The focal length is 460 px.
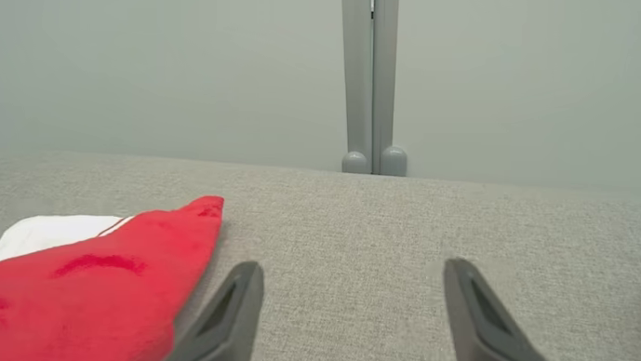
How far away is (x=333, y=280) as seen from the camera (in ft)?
0.802

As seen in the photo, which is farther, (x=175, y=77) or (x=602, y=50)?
(x=175, y=77)

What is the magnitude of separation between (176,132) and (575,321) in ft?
2.136

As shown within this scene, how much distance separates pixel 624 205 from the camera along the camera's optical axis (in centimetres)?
30.9

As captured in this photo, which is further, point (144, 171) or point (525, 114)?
point (525, 114)

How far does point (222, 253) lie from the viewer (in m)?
0.270

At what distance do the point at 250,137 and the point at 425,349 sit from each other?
1.831 feet

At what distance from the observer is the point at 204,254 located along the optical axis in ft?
0.815

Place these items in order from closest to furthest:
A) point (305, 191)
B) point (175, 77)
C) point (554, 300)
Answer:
point (554, 300), point (305, 191), point (175, 77)

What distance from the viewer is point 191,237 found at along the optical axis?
256 millimetres

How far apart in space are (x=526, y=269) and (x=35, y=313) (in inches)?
9.31

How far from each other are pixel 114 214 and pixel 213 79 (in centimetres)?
40.2

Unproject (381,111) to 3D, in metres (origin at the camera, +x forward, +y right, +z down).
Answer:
(0.660, 0.086, -0.096)

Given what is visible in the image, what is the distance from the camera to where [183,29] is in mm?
661

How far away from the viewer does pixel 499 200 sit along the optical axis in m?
0.319

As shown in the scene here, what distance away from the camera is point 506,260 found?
255 millimetres

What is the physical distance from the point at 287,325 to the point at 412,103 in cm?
49.2

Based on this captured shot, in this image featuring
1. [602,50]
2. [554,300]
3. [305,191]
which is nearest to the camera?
[554,300]

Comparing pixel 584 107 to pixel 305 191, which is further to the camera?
pixel 584 107

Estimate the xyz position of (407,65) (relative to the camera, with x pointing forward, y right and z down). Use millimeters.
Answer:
(630, 115, -151)

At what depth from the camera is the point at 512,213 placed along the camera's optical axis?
0.302 metres

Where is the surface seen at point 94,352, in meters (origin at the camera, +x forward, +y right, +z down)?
(0.169, -0.086, 0.065)
